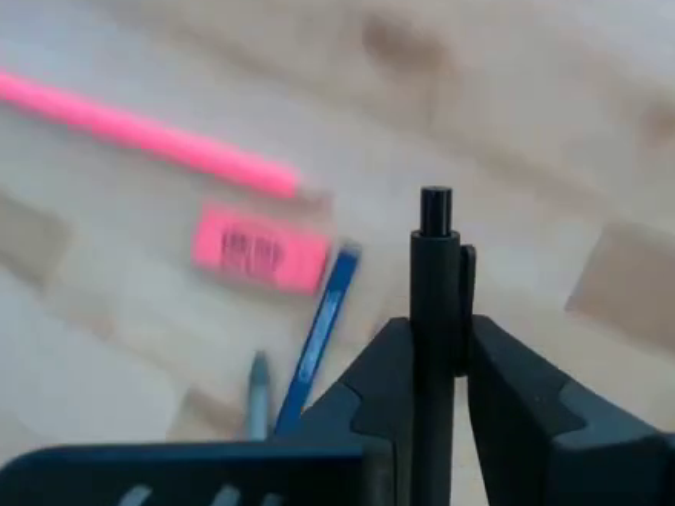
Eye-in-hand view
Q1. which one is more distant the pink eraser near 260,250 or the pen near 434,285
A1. pink eraser

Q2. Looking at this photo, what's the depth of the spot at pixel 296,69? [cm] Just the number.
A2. 19.8

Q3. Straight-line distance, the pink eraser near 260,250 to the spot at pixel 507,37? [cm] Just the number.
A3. 12.5

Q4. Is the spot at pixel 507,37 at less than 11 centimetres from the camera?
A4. No

